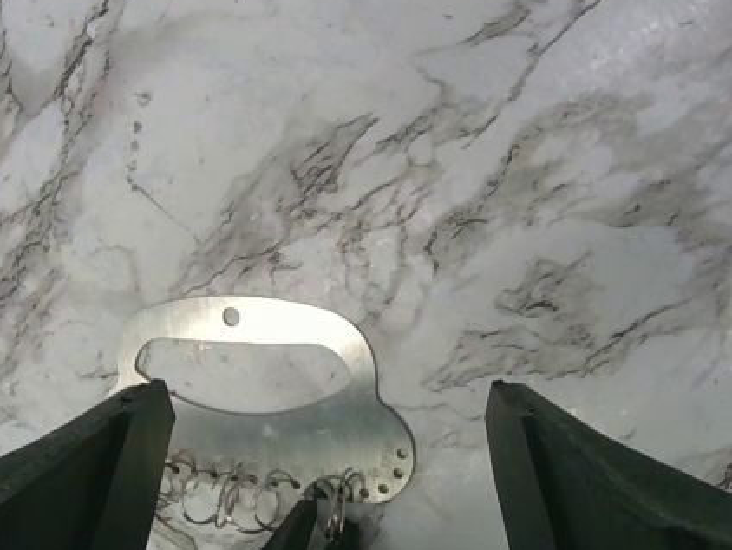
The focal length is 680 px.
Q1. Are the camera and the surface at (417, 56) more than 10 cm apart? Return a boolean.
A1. True

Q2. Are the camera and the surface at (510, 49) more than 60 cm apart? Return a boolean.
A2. False

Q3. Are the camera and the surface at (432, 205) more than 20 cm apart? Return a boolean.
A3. True

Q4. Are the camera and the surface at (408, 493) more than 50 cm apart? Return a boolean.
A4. False

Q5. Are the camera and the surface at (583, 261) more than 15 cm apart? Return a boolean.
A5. True

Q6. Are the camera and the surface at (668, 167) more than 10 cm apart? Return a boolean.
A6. True

